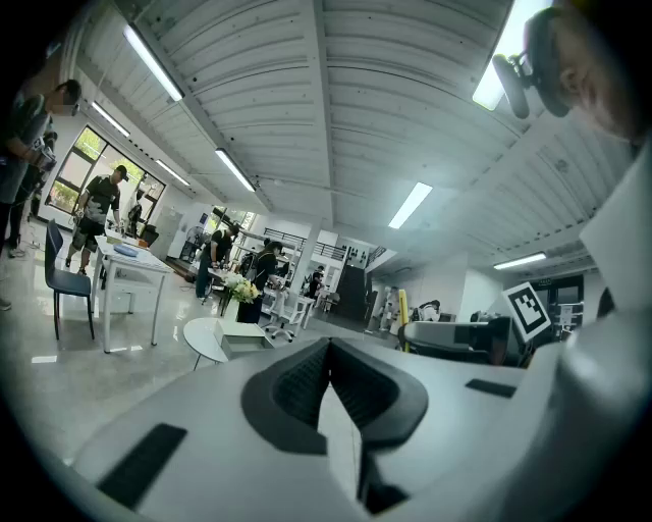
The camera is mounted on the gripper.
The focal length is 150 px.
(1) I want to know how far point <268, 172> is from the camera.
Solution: 277 centimetres.
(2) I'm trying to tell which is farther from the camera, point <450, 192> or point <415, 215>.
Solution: Point <415, 215>.
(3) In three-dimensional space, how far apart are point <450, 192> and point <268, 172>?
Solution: 328 centimetres.
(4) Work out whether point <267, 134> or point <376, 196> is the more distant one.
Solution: Point <376, 196>.
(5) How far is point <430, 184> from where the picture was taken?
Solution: 184 centimetres.
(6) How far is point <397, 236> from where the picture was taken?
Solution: 375 centimetres.
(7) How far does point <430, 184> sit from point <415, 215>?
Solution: 89 centimetres.
